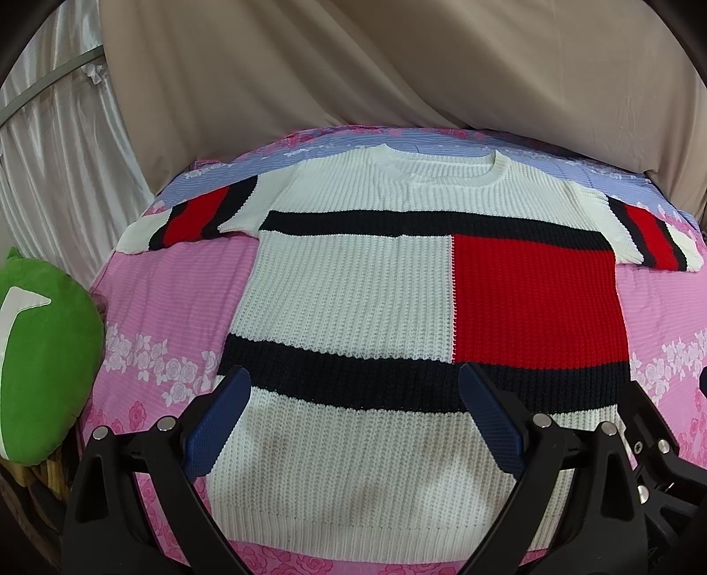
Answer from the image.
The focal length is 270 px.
From where the camera is, is the surface at (x=177, y=317) the more distant one compared to the surface at (x=256, y=417)? (yes/no)
yes
Does the camera see the surface at (x=145, y=169) at a greater distance than the surface at (x=517, y=406)? (yes/no)
yes
How distant is the surface at (x=188, y=344) from the surface at (x=145, y=169)? Tell me briefly.
About 0.535 m.
The surface at (x=458, y=281) or the surface at (x=131, y=190), farther from camera? Tell me briefly.
The surface at (x=131, y=190).
Could you work out the distance between the surface at (x=177, y=317) and the surface at (x=458, y=281)? Tell me briefly.
Just about 0.335 m.
